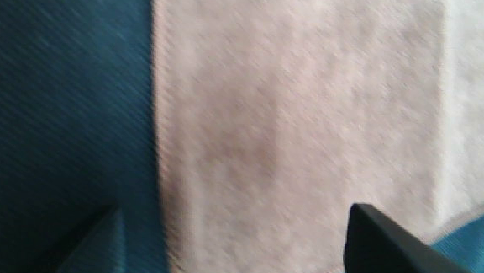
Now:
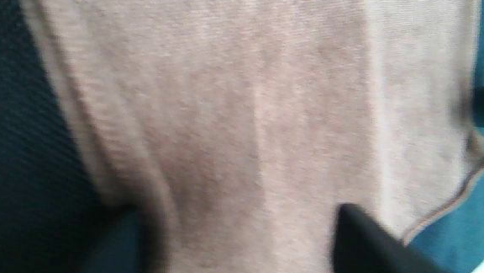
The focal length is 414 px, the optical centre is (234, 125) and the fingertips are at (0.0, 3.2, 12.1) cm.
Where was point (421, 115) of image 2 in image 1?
[482, 114]
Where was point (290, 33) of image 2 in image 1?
[383, 15]
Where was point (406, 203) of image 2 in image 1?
[462, 190]
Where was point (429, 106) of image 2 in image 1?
out of view
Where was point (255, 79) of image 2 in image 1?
[351, 48]
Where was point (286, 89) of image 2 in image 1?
[374, 62]
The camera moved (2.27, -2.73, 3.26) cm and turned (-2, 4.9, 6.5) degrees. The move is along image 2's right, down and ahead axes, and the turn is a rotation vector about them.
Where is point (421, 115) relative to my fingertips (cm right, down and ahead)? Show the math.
In image 1: (482, 114)
Lens distortion: small
With the camera's turn undone = (482, 114) rotated by (2, -4.9, -6.5) degrees = (433, 75)
Shift in y = 75 - 115 = -40 px
Pixels from centre = 75 - 125 = -50 px
Depth = (focal length * move down - pixels from centre * move ahead) / shift = (414 * (-2.73) - (-50) * 3.26) / (-40) = (-1130.22 - (-163)) / (-40) = -967.22 / (-40) = 24.2 cm
Right of the camera = (x - centre x) * depth / focal length = (421 - 234) * 24.2 / 414 = 10.9 cm
Down from the camera = (y - centre y) * depth / focal length = (115 - 125) * 24.2 / 414 = -0.6 cm
From the fingertips = (right, down, depth) - fingertips = (10.9, -0.6, 24.2) - (0.0, 3.2, 12.1) = (10.9, -3.8, 12.1) cm
Is that point where the fingertips would close? no
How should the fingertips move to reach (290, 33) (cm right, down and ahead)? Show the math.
In image 1: (383, 15)
Lens distortion: small
With the camera's turn undone = (383, 15) rotated by (2, -4.9, -6.5) degrees = (332, -12)
Shift in y = -12 - 33 = -45 px
Pixels from centre = -12 - 125 = -137 px
Depth = (focal length * move down - pixels from centre * move ahead) / shift = (414 * (-2.73) - (-137) * 3.26) / (-45) = (-1130.22 - (-446.62)) / (-45) = -683.6 / (-45) = 15.2 cm
Right of the camera = (x - centre x) * depth / focal length = (290 - 234) * 15.2 / 414 = 2.1 cm
Down from the camera = (y - centre y) * depth / focal length = (33 - 125) * 15.2 / 414 = -3.4 cm
From the fingertips = (right, down, depth) - fingertips = (2.1, -3.4, 15.2) - (0.0, 3.2, 12.1) = (2.1, -6.6, 3.1) cm
Is that point where the fingertips would close? no
